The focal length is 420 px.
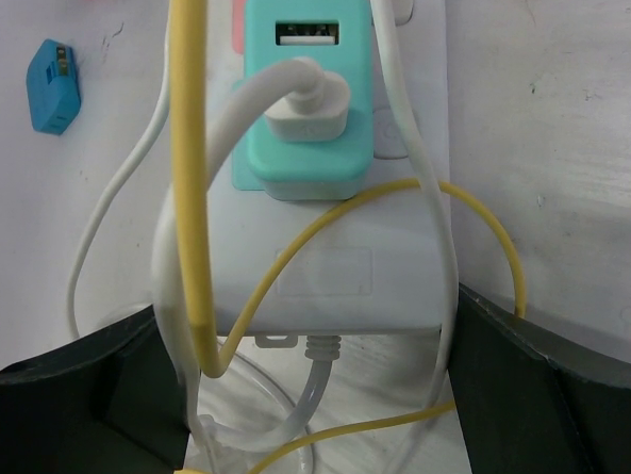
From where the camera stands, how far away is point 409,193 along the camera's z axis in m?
0.118

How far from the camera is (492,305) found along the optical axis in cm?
11.5

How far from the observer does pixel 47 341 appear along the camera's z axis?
368 millimetres

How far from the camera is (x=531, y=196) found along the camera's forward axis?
0.432ft

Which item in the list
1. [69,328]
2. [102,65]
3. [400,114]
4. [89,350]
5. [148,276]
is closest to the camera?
[89,350]

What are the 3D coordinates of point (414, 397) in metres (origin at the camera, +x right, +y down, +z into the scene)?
(0.038, 0.061, 0.157)

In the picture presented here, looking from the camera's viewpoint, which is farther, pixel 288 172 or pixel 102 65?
pixel 102 65

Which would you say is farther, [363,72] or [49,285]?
[49,285]

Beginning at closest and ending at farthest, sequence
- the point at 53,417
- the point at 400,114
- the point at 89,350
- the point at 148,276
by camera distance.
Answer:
the point at 53,417 < the point at 89,350 < the point at 400,114 < the point at 148,276

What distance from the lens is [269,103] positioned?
6.7 cm

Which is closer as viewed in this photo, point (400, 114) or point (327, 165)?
point (327, 165)

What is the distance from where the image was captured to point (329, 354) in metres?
0.130

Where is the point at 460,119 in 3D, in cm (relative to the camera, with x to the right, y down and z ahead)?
(5.1, -4.1, 14.6)

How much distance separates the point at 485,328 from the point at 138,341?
0.082 m

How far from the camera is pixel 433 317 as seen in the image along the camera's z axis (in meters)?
0.117

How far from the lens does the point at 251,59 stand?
9.1cm

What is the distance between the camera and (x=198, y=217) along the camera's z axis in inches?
2.41

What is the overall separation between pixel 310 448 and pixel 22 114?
41.1cm

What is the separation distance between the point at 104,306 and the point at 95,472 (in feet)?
0.831

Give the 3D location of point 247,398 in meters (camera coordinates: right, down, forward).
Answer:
(-0.035, 0.082, 0.213)

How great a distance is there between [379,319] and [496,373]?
3.3 centimetres

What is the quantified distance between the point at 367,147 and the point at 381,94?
4.2cm

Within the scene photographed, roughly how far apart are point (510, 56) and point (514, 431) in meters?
0.114
